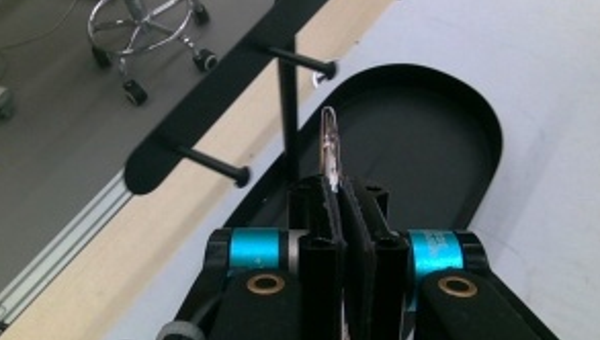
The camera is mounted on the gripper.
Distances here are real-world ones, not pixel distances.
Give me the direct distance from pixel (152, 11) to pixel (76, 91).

around 0.346 meters

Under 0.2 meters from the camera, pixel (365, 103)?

no

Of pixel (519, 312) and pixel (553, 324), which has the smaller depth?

pixel (519, 312)

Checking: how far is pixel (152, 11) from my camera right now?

around 1.347 meters

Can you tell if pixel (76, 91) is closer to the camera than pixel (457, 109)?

no

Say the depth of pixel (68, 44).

around 1.503 meters

